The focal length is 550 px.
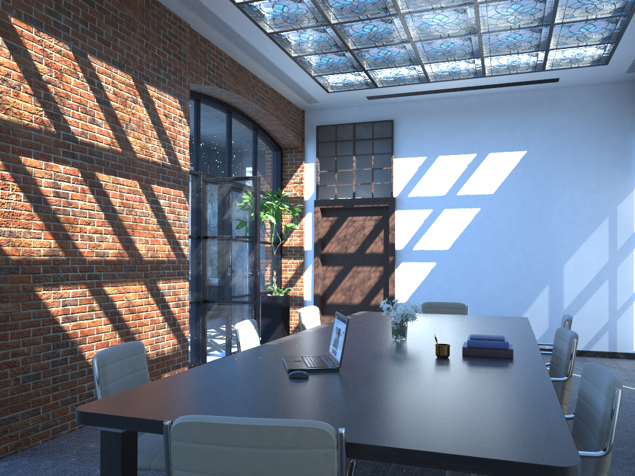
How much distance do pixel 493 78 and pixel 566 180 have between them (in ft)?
6.15

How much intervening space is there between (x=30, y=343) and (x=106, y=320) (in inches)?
32.1

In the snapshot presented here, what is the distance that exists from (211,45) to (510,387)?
557 centimetres

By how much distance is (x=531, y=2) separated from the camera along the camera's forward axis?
5561 millimetres

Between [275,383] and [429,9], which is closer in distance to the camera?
[275,383]

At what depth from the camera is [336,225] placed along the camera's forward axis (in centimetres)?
939

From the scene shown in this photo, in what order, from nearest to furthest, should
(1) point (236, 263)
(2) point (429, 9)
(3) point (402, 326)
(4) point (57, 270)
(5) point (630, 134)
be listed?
(3) point (402, 326) → (4) point (57, 270) → (2) point (429, 9) → (1) point (236, 263) → (5) point (630, 134)

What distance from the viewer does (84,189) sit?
4560 mm

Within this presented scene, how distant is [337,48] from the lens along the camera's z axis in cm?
676

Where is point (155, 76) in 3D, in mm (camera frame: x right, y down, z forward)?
(-1616, -1829, 5477)

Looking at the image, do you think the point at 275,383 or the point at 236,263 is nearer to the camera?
the point at 275,383

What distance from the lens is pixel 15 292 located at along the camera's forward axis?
12.9ft

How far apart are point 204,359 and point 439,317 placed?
125 inches

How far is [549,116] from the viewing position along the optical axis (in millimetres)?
8253

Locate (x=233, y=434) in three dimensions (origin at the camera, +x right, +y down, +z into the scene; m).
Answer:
(-0.25, 0.51, 1.60)

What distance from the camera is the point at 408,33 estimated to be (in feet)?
20.7

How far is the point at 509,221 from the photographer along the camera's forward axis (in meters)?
8.43

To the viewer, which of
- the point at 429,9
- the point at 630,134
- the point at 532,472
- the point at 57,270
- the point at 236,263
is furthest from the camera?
the point at 630,134

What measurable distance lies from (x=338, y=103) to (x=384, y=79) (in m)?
1.35

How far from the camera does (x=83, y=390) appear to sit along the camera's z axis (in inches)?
180

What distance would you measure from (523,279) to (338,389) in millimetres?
6627

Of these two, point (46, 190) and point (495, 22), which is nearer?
point (46, 190)

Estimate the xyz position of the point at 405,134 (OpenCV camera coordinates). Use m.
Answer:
(1.43, -2.04, 8.96)
